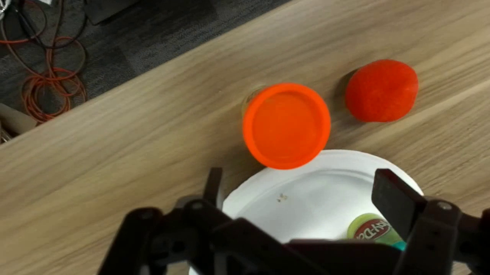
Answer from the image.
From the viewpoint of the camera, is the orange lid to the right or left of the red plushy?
left
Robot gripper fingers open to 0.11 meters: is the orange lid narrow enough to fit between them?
yes
